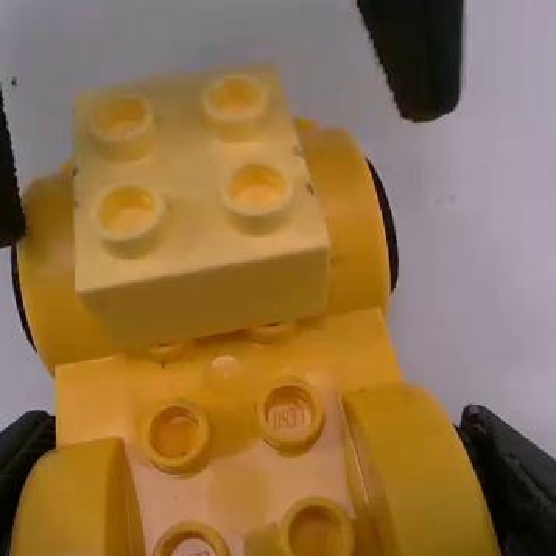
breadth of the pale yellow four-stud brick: 3 centimetres
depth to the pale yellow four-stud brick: 8 centimetres
